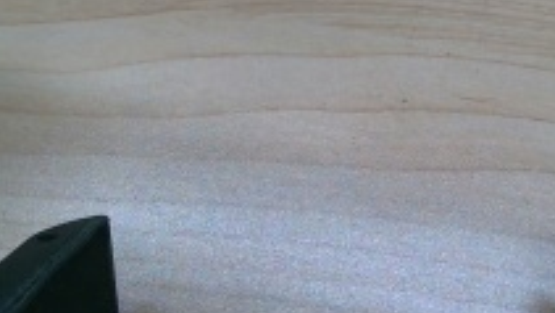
The spot at 298,140 lies at roughly 12 centimetres from the camera.
The direct distance between the spot at 298,140 and the spot at 19,188 works out to 6 centimetres.
The vector from the spot at 101,106 to the spot at 256,235 has a length of 5 centimetres.
Out of the spot at 256,235 and the spot at 480,1, the one further from the camera is the spot at 480,1.
From the viewpoint of this photo, the spot at 101,106 is 13 centimetres away.
The estimated depth of the spot at 19,188 from the camera is 12 centimetres.
